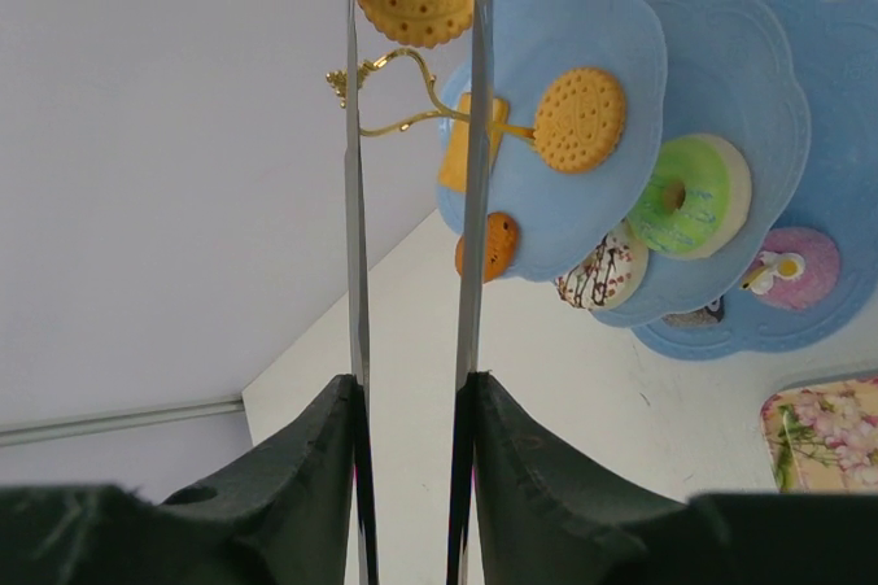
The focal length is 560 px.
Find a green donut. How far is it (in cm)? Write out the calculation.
Position in the image: (689, 214)
Edge pixels: (669, 255), (724, 140)
Size in pixels = √((724 − 669)² + (255 − 140)²) = 127 px
True size ≈ 6.3 cm
Depth = focal length × true size / size in pixels = 560 × 6.3 / 127 = 27.8 cm
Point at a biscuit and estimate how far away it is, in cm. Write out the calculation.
Position in the image: (582, 107)
Edge pixels: (580, 68), (580, 171)
Size in pixels = 171 − 68 = 103 px
True size ≈ 4.7 cm
Depth = focal length × true size / size in pixels = 560 × 4.7 / 103 = 25.6 cm
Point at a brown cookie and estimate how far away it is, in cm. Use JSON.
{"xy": [502, 232], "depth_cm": 29.7}
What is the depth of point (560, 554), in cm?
6.0
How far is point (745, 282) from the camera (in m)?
0.362
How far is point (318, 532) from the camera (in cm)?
8.6
